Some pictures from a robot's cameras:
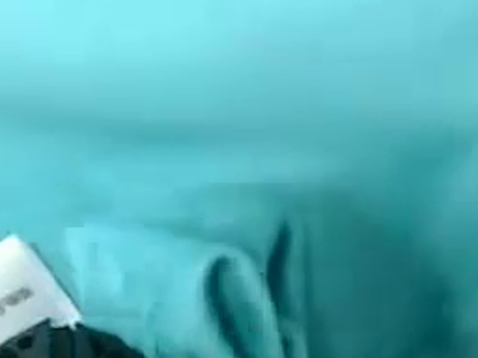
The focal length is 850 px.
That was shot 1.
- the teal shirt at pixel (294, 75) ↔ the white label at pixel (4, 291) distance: 59mm.
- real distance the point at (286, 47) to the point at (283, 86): 6mm.
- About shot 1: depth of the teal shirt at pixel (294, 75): 117mm.
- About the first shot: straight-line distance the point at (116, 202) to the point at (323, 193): 31mm.
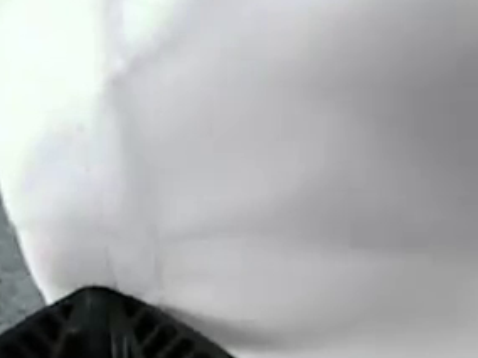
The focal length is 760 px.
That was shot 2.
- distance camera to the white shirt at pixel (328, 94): 105mm.
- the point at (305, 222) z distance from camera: 117mm.
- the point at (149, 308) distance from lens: 117mm.
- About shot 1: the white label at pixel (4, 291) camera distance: 135mm.
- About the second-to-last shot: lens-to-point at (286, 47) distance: 115mm.
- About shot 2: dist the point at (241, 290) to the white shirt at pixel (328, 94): 35mm.
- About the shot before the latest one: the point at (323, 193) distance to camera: 126mm.
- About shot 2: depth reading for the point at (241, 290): 122mm.
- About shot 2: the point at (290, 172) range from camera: 112mm.
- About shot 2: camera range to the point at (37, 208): 111mm.
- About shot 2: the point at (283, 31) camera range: 100mm.
